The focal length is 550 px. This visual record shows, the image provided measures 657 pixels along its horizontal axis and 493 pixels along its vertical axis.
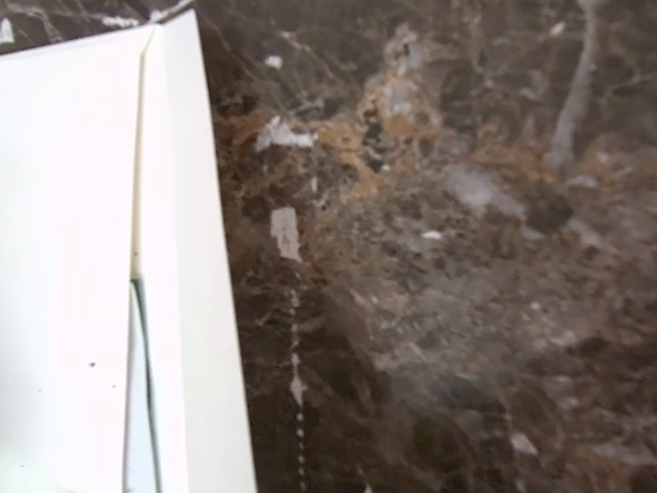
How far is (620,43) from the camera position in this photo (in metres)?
0.09

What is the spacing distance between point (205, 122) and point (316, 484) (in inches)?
3.15

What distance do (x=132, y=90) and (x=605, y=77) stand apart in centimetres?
9.9

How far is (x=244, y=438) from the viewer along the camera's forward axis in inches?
5.00

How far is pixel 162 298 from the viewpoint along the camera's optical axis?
0.426ft

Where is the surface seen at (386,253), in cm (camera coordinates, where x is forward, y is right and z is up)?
(11.2, 1.2, -0.1)

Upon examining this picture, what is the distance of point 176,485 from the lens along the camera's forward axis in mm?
133

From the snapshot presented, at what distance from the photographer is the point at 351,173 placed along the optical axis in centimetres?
11.4

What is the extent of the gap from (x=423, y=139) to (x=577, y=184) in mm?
29

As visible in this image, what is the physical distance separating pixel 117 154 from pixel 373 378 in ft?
0.26

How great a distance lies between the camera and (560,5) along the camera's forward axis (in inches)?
3.84

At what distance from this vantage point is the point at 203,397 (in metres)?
0.13

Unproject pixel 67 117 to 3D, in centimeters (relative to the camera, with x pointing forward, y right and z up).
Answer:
(13.7, -6.5, 3.0)

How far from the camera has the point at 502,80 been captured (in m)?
0.10

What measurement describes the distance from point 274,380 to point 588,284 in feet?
0.22

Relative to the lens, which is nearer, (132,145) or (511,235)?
(511,235)

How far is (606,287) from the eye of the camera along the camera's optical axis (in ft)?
0.32

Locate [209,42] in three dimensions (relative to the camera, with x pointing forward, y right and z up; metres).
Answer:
(0.124, -0.027, 0.043)

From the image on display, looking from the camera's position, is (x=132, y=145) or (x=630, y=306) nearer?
(x=630, y=306)

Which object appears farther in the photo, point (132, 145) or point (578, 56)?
point (132, 145)

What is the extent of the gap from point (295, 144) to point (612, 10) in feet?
0.20
